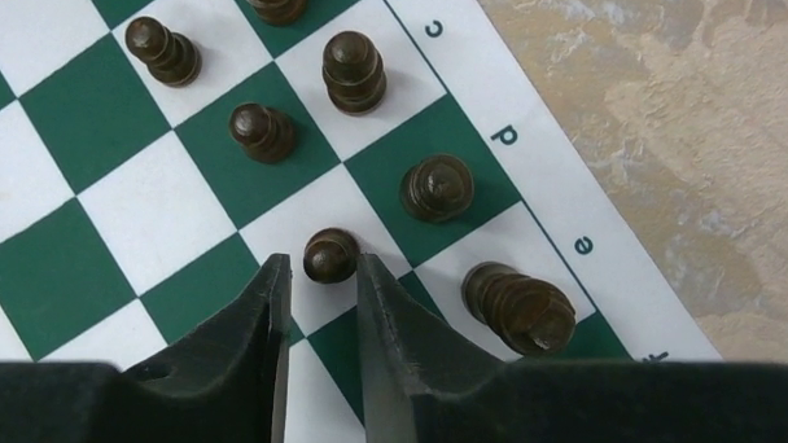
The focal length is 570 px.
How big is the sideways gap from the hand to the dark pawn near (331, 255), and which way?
right: 0.2cm
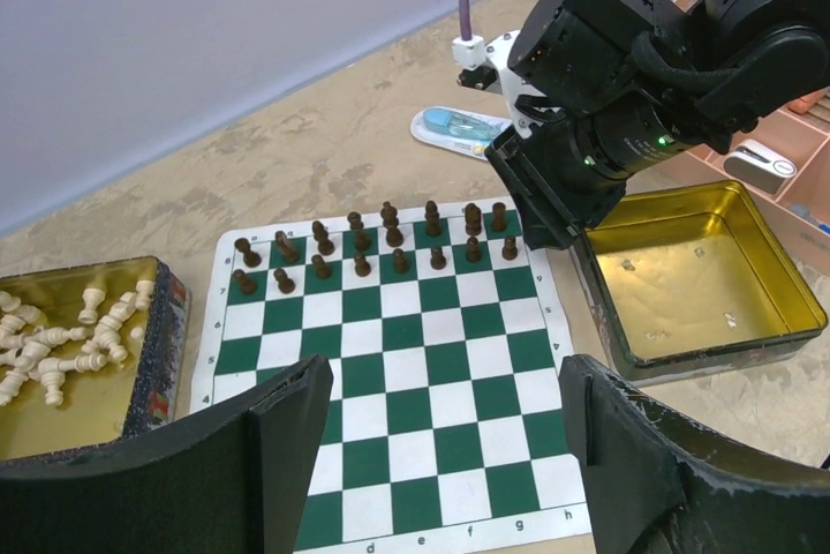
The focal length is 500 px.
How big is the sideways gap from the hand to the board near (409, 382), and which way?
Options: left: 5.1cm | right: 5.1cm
left: 5.1cm
